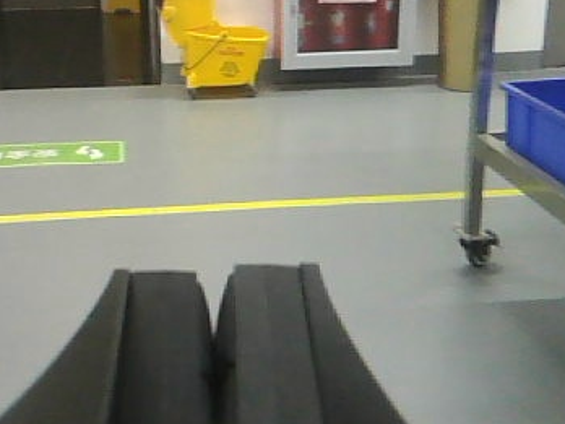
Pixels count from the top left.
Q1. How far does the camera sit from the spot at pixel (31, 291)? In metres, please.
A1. It's roughly 2.15 meters from the lens.

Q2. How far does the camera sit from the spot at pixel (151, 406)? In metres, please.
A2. It's roughly 0.09 meters from the lens.

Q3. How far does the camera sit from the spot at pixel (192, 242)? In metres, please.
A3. It's roughly 2.44 meters from the lens.

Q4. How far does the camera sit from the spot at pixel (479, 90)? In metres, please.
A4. It's roughly 2.11 meters from the lens.

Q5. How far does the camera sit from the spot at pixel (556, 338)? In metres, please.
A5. It's roughly 1.99 meters from the lens.

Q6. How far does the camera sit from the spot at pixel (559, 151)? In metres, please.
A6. It's roughly 1.86 meters from the lens.

